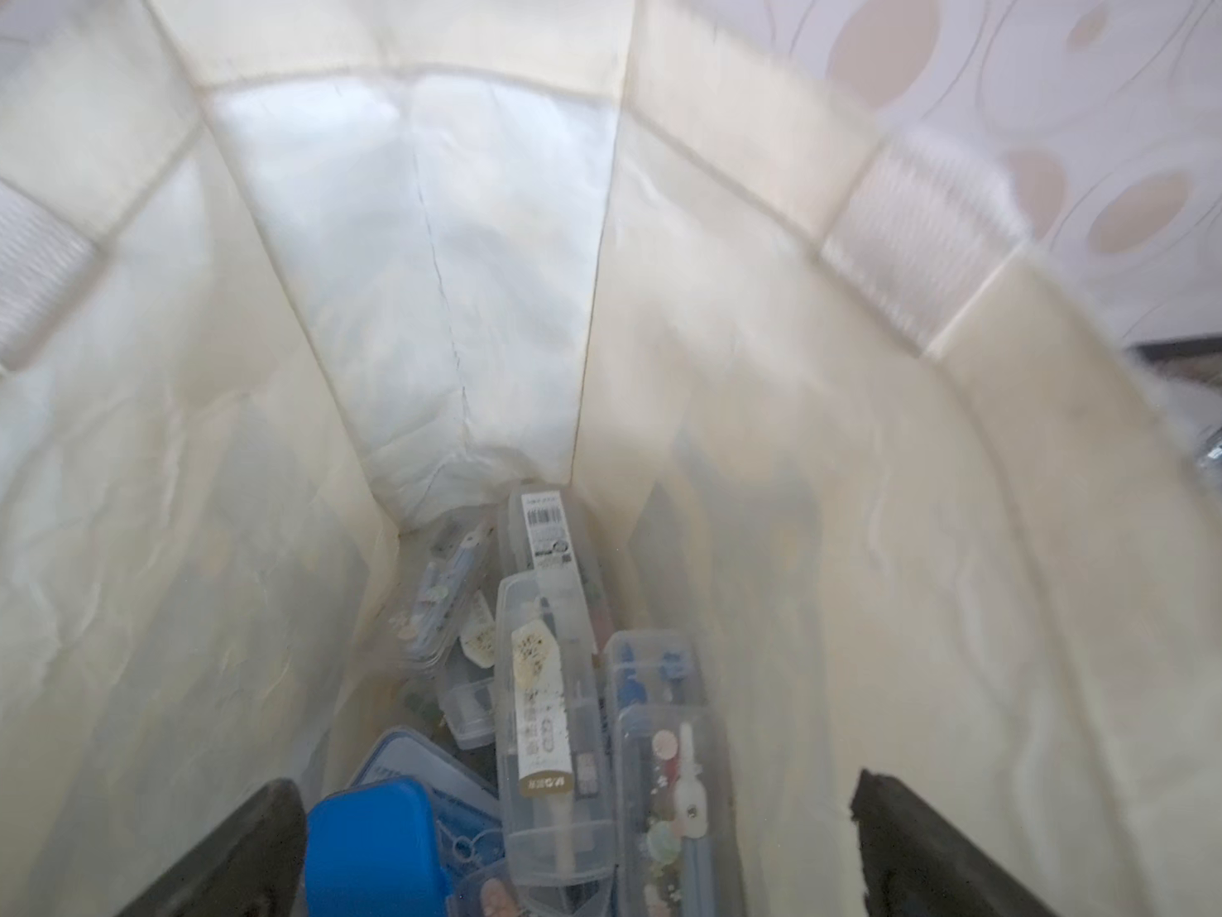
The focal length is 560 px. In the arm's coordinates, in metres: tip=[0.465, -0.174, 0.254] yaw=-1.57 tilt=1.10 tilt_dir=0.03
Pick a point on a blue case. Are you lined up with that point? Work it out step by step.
Blue case: at (378, 887)
Going straight down, the gripper lands at: (599, 878)
Gap right in the picture ≈ -0.082 m
Gap up in the picture ≈ -0.003 m
Picture right, in the arm's axes = (cos(yaw), sin(yaw)) = (cos(-1.57), sin(-1.57)) = (0.001, -1.000)
Picture up, in the arm's axes = (-sin(yaw), cos(yaw)) = (1.000, 0.001)
Move = gap right × picture right + gap up × picture up = -0.082 × (0.001, -1.000) + (-0.003) × (1.000, 0.001) = (-0.003, 0.082) m
New position = tip + move = (0.465, -0.174) + (-0.003, 0.082) = (0.462, -0.092) m
Distance to move = √((-0.003)² + 0.082²) = 0.082 m
Lined up (within 0.02 m)? 0.082 ≥ 0.02, so no
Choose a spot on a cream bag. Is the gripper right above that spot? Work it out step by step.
Cream bag: at (312, 266)
Going straight down, the gripper lands at: (599, 878)
Gap right in the picture ≈ -0.100 m
Gap up in the picture ≈ 0.173 m
Picture right, in the arm's axes = (cos(yaw), sin(yaw)) = (cos(-1.57), sin(-1.57)) = (0.001, -1.000)
Picture up, in the arm's axes = (-sin(yaw), cos(yaw)) = (1.000, 0.001)
Move = gap right × picture right + gap up × picture up = -0.100 × (0.001, -1.000) + 0.173 × (1.000, 0.001) = (0.173, 0.100) m
New position = tip + move = (0.465, -0.174) + (0.173, 0.100) = (0.638, -0.074) m
Distance to move = √(0.173² + 0.100²) = 0.200 m
Lined up (within 0.02 m)? 0.200 ≥ 0.02, so no
